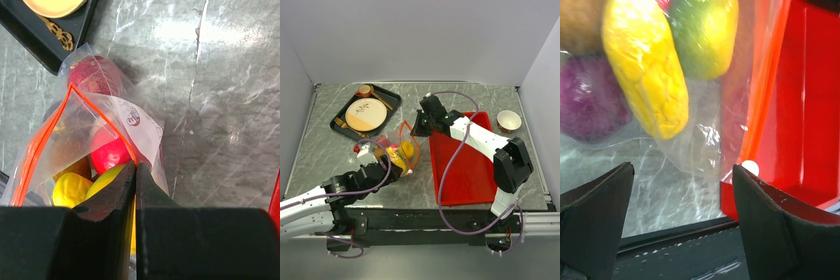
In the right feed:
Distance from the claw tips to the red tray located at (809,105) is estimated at 44.3 cm.
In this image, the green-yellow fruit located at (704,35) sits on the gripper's right.
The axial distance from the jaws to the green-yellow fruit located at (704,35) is 6.8 cm.
